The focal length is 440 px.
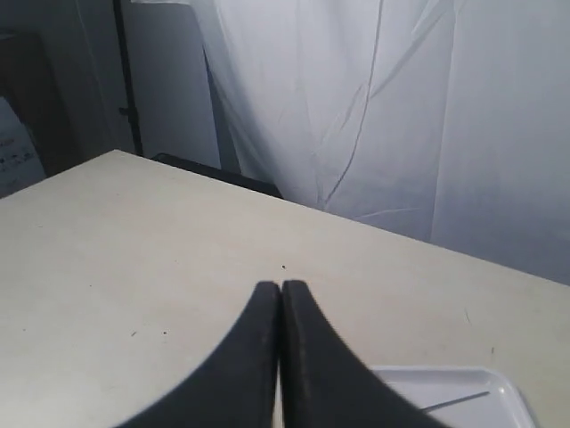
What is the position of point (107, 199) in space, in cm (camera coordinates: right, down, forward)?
(-37.6, 0.9, 94.3)

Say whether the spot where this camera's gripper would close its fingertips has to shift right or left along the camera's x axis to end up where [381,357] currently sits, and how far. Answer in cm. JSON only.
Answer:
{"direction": "right", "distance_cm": 12.5}

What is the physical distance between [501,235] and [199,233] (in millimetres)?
559

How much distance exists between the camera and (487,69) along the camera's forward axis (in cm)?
70.1

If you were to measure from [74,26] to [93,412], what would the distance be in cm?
160.8

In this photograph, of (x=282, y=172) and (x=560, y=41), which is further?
(x=282, y=172)

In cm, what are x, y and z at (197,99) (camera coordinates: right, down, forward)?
(-27.6, -30.8, 141.4)

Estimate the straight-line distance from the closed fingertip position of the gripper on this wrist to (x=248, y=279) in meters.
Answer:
0.587

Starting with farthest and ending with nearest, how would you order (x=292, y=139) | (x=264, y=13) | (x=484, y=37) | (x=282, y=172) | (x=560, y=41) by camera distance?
(x=282, y=172) → (x=292, y=139) → (x=264, y=13) → (x=484, y=37) → (x=560, y=41)

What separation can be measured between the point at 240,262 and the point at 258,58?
48.1 centimetres

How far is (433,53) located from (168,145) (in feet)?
3.643

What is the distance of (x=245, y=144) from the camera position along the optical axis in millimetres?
1295

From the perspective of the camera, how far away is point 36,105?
184.7 centimetres

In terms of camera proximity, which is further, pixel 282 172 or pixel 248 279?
pixel 282 172

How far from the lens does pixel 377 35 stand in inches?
30.77

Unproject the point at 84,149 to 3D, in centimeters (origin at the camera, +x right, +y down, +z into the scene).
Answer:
(-92.4, -21.3, 205.3)

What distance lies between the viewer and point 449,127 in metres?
0.783

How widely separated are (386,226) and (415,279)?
297 mm

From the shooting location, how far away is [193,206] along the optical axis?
90.3 centimetres

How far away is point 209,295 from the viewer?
2.185 ft

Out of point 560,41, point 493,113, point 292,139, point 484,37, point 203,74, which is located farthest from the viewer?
point 203,74

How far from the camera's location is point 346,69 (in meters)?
0.850

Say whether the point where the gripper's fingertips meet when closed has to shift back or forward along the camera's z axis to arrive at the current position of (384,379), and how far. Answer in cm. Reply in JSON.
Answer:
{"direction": "forward", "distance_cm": 40.4}

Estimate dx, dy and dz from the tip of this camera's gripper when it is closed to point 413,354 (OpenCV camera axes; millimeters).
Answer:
(166, 170, 439)

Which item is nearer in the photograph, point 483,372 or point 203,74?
point 483,372

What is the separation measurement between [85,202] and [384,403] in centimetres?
97.0

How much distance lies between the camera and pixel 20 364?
1.856 feet
